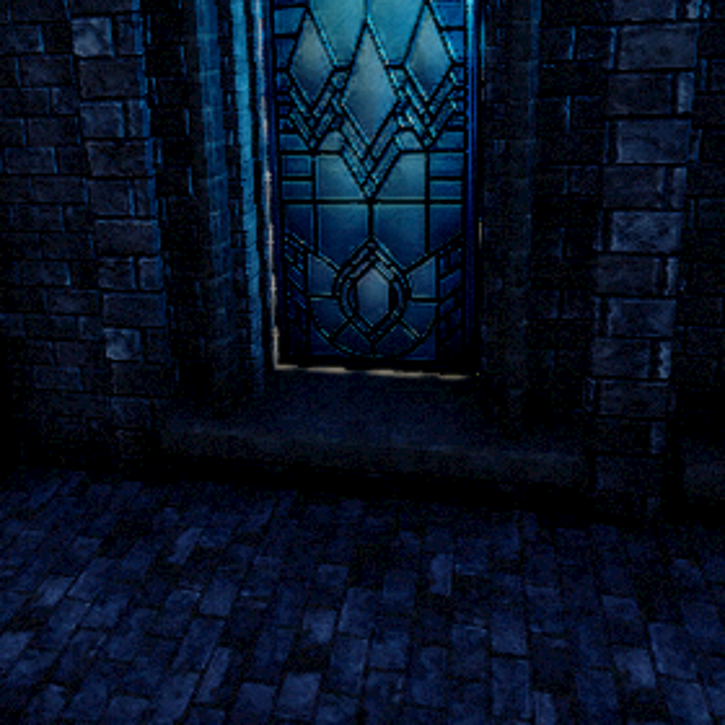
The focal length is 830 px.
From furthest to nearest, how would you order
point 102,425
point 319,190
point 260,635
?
point 102,425
point 319,190
point 260,635

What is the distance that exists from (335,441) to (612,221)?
1.99 m

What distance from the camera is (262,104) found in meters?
4.96

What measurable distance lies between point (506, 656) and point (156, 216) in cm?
307

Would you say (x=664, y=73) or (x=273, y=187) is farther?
(x=273, y=187)

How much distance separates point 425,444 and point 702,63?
251 cm

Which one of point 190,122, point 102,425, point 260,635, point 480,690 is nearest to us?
point 480,690

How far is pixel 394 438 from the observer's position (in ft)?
16.3

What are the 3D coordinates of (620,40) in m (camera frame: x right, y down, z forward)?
(1.30, -1.66, 4.19)

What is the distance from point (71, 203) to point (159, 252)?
661 millimetres

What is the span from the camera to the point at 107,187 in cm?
488

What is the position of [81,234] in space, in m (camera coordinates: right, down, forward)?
(-1.81, -0.83, 5.10)

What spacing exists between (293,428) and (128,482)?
1391mm

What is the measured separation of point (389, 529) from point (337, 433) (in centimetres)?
68

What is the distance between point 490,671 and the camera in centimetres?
420

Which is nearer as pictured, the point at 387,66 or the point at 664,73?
the point at 664,73

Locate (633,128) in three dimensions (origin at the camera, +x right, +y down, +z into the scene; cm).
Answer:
(140, -124, 435)

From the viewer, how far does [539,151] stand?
453 cm

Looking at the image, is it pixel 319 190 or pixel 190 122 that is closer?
pixel 190 122

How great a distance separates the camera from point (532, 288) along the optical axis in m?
4.84

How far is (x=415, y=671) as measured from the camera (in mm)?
4184

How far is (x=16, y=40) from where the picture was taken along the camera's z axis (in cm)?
466

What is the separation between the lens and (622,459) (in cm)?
511
